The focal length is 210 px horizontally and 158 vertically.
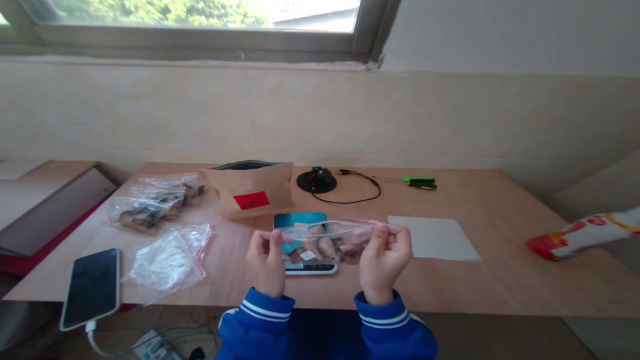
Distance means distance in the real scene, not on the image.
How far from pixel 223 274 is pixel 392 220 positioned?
16.90 inches

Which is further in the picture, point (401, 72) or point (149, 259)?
point (401, 72)

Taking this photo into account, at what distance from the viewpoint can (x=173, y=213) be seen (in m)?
0.485

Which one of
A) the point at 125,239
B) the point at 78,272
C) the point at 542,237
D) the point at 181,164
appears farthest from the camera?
the point at 181,164

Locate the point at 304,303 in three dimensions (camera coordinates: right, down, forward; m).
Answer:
(-0.031, 0.308, 0.389)

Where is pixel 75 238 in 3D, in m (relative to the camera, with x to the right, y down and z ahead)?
(-0.545, 0.176, 0.406)

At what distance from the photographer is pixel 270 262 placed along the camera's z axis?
0.289m

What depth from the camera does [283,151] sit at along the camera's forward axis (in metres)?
0.667

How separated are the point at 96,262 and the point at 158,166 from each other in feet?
1.334

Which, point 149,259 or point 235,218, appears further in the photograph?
point 235,218

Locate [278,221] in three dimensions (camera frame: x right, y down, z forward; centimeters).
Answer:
(-10.1, 13.2, 49.2)

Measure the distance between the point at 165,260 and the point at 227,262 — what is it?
4.86 inches

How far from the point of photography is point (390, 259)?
0.278m

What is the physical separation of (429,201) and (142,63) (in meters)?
0.847

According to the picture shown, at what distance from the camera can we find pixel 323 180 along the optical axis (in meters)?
0.645

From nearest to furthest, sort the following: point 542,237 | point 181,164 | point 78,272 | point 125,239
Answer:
point 78,272
point 125,239
point 542,237
point 181,164

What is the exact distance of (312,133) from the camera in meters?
0.633

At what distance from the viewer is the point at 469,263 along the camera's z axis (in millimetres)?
493

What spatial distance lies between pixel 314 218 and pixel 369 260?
0.764 ft

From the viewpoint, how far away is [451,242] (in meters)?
0.531

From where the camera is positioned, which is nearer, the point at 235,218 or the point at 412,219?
the point at 235,218

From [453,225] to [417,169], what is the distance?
0.279 metres

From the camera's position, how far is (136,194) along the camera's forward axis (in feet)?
1.660
